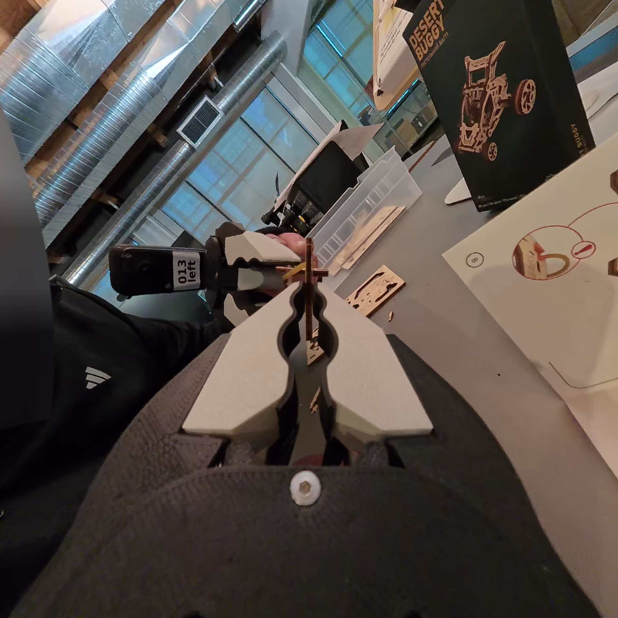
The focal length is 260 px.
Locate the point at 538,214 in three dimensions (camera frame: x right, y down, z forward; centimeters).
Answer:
(8.6, -3.5, 9.7)

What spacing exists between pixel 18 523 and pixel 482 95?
17.88 inches

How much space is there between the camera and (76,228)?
3.909 meters

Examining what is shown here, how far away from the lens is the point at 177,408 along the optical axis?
68 mm

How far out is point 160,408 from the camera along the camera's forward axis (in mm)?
68

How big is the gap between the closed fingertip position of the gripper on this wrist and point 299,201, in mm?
799

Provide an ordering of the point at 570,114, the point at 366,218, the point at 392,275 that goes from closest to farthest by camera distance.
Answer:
the point at 570,114 → the point at 392,275 → the point at 366,218

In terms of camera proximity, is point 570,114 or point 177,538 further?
point 570,114

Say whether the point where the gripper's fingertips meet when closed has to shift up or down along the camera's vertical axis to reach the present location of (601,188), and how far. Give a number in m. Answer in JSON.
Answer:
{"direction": "up", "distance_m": 0.026}

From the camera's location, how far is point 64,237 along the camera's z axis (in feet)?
12.299

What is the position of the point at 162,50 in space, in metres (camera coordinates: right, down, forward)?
(-1.453, -2.557, 2.563)

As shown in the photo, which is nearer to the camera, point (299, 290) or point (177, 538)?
point (177, 538)

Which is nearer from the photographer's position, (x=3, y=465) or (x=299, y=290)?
(x=299, y=290)

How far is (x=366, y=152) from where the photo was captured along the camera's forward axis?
4767 millimetres

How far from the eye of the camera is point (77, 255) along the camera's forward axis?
4.127 meters

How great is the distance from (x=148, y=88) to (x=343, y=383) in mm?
3743

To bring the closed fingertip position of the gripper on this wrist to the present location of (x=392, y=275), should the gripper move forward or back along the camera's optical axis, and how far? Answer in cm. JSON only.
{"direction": "forward", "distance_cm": 19.3}

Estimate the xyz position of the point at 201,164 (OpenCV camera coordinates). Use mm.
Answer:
(-1948, -2634, 4720)

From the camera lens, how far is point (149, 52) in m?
2.544

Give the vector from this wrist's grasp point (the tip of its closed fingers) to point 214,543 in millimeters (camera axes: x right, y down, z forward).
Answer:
(-16, 53, -110)

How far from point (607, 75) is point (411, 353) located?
410mm

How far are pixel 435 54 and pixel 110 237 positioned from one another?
496.0 cm

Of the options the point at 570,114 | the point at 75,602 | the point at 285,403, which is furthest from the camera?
the point at 570,114

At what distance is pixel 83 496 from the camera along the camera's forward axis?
0.669ft

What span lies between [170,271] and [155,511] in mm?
244

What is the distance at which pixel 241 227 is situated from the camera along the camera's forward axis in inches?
8.45

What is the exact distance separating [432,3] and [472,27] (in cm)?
4.1
